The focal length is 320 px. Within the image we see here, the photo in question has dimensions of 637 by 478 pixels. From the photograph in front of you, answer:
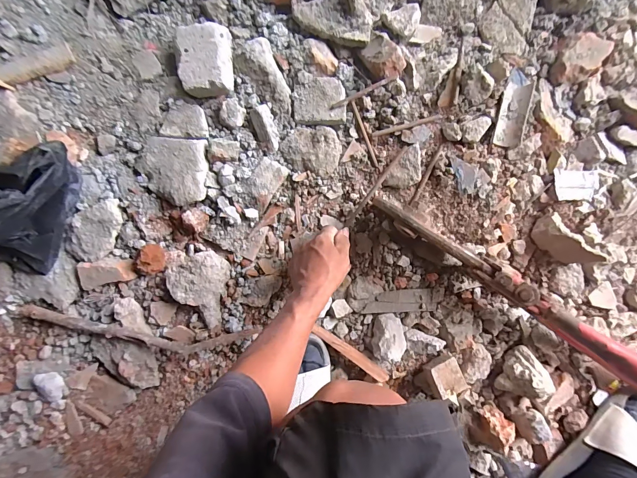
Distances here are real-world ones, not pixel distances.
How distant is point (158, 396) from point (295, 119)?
1.653 feet

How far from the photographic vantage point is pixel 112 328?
49.0 centimetres

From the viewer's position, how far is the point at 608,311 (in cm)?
55.9

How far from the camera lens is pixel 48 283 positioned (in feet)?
1.621

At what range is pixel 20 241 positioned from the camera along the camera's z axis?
0.447 m

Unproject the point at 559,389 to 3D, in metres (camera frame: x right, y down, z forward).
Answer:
(0.412, 0.257, 0.553)

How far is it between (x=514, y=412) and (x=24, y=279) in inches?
32.19

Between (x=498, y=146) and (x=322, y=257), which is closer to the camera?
(x=322, y=257)

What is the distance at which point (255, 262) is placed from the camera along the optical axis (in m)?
0.515

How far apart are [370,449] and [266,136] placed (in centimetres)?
45.1

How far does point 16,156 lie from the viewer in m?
0.476

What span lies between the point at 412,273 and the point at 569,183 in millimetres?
295

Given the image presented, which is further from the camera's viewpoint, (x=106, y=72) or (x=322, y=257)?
(x=106, y=72)

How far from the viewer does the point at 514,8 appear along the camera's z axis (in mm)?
520

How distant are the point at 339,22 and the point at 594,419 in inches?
30.89

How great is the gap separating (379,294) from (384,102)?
30.9 cm

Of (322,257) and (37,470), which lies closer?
(322,257)

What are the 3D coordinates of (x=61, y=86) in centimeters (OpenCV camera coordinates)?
(-39.3, -23.3, 49.4)

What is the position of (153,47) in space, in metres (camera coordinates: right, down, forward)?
(-0.261, -0.303, 0.511)

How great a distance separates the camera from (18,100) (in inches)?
18.95

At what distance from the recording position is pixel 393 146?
0.528 metres
